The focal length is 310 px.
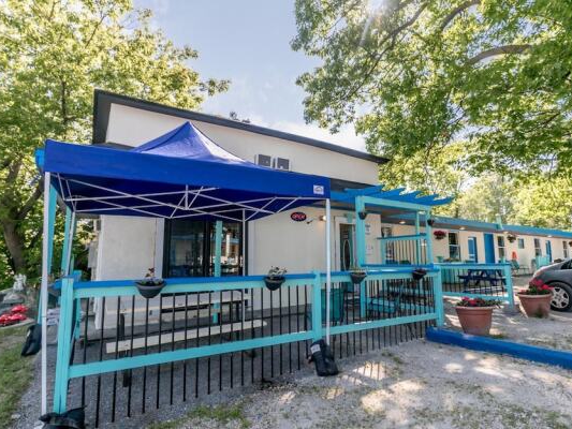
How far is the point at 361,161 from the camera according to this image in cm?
976

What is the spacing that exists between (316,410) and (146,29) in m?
16.7

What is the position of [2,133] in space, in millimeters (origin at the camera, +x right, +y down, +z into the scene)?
(-9494, -2718, 10626)

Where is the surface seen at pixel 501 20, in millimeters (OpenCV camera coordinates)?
(4969, -4453, 6880)

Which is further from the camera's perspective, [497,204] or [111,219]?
[497,204]

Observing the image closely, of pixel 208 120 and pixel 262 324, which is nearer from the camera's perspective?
pixel 262 324

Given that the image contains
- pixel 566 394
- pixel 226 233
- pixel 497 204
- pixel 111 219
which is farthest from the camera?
pixel 497 204

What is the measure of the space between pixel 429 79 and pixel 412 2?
2232mm

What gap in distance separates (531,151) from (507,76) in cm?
209

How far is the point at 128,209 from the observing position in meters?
5.39

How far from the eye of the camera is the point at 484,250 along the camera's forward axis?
16.5 metres

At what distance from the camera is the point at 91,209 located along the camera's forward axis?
514cm

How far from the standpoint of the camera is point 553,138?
300 inches

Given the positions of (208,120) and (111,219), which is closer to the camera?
(111,219)

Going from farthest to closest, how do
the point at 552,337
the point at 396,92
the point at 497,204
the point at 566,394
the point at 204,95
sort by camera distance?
the point at 497,204 > the point at 204,95 > the point at 396,92 > the point at 552,337 > the point at 566,394

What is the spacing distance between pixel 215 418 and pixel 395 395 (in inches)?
68.2

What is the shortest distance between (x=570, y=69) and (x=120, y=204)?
8.49 metres

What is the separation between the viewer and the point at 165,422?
104 inches

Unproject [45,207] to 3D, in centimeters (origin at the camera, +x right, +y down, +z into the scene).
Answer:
(-191, -5, 251)

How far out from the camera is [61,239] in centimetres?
1557

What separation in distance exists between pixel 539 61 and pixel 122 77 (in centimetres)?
1322

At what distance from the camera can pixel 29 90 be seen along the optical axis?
10861mm

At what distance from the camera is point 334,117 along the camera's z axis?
1082 cm
